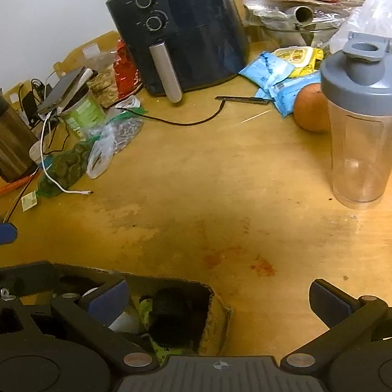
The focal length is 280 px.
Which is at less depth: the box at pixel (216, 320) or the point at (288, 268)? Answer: the box at pixel (216, 320)
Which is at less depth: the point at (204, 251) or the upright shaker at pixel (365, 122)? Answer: the upright shaker at pixel (365, 122)
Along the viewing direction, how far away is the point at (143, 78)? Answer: 61.9 centimeters
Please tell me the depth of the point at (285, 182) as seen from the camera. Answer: 36.2 centimeters
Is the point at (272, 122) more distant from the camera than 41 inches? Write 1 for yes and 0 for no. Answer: 0
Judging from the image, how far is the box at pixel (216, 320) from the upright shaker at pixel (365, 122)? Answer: 21.8 centimeters
